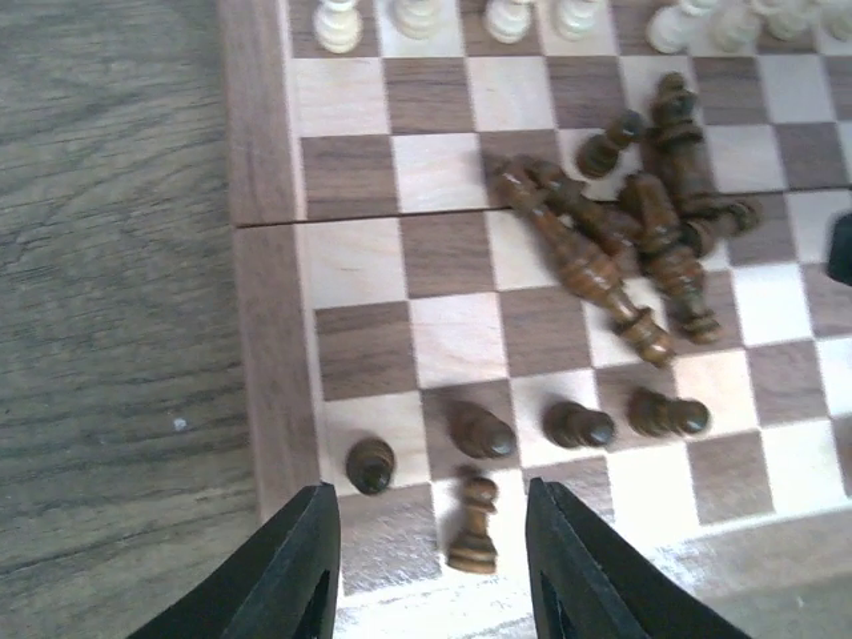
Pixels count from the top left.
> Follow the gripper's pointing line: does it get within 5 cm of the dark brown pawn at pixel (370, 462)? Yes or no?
yes
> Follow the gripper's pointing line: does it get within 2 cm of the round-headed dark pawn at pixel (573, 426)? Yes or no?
no
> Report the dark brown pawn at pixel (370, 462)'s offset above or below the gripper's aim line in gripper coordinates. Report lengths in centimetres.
It's 2.2 cm down in the gripper's frame.
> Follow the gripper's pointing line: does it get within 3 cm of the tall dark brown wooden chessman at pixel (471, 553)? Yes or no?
no
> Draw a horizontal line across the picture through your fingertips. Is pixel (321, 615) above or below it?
In the picture, pixel (321, 615) is below the fingertips.
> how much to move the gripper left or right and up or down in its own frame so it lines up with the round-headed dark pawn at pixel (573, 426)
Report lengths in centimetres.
You'd move 4.2 cm right and 2.2 cm down.
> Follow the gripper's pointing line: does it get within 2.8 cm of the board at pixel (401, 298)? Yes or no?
yes
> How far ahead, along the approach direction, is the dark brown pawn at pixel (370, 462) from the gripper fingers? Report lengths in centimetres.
Roughly 4.0 cm ahead of the tips.
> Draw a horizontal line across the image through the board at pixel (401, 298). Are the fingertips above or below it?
The fingertips appear below the board at pixel (401, 298) in the image.
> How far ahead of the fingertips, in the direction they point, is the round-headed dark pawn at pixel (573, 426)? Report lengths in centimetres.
About 5.6 cm along the axis.
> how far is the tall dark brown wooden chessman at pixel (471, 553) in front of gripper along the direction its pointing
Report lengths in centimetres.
Something like 4.0 cm.
